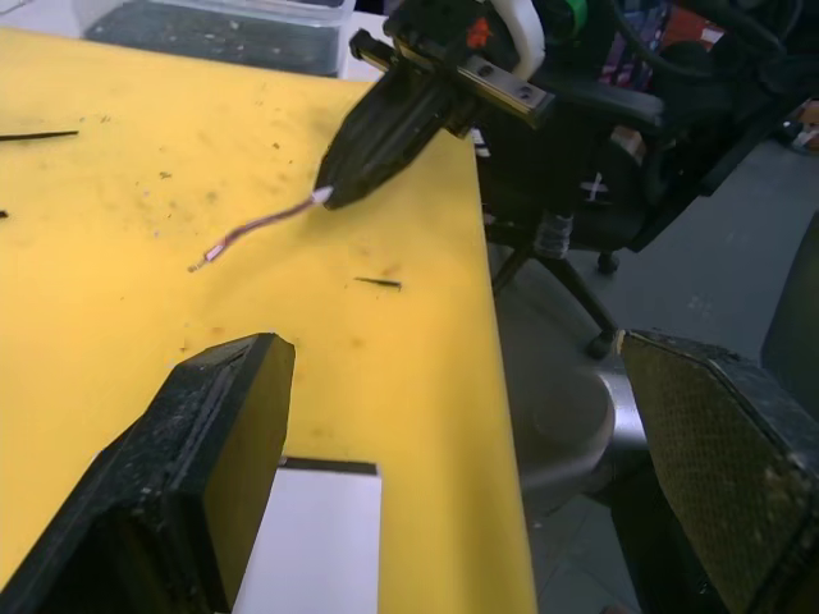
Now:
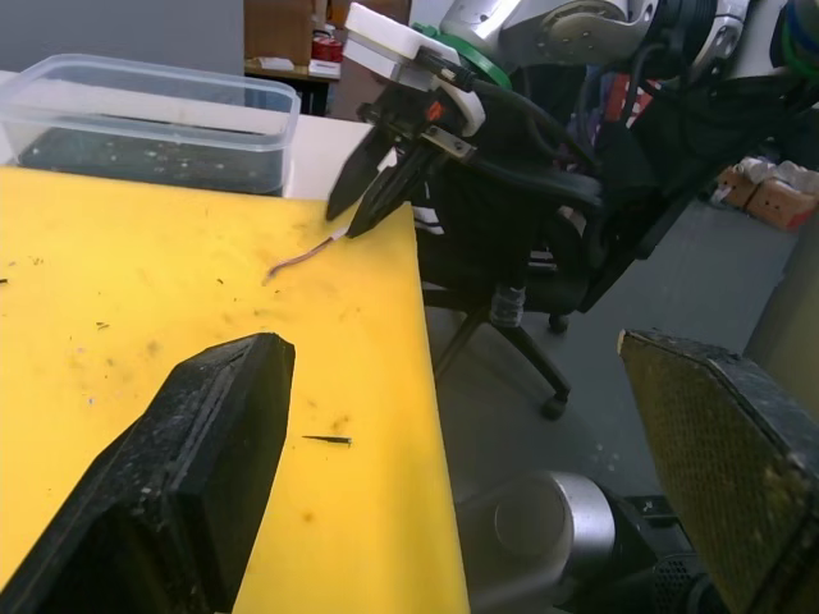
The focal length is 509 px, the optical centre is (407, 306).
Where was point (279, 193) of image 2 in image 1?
[335, 75]
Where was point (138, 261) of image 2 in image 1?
[198, 125]
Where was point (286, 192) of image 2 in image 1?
[341, 74]
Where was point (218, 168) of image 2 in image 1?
[274, 52]
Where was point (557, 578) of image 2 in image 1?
[593, 466]
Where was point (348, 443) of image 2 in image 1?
[398, 287]
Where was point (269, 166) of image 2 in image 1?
[324, 53]
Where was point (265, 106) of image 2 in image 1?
out of view
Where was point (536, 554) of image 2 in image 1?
[575, 443]
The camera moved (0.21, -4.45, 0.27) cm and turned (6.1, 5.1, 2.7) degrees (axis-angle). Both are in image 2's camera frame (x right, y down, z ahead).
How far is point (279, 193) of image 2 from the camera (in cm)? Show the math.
Match in image 1: (335, 75)
Lens distortion: small
With the camera's turn undone = (335, 75) rotated by (-6.1, -5.1, -2.7) degrees = (283, 139)
Disparity in y = 139 - 193 = -54 px
Pixels from centre = 139 - 306 = -167 px
Depth = (focal length * move down - pixels from centre * move ahead) / disparity = (509 * (-4.45) - (-167) * 0.27) / (-54) = (-2265.05 - (-45.09)) / (-54) = -2219.96 / (-54) = 41.1 cm
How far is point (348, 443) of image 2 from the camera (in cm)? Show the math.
Match in image 1: (398, 287)
Lens distortion: small
With the camera's turn undone = (398, 287) rotated by (-6.1, -5.1, -2.7) degrees = (353, 343)
Disparity in y = 343 - 443 = -100 px
Pixels from centre = 343 - 306 = 37 px
Depth = (focal length * move down - pixels from centre * move ahead) / disparity = (509 * (-4.45) - 37 * 0.27) / (-100) = (-2265.05 - 9.99) / (-100) = -2275.04 / (-100) = 22.8 cm
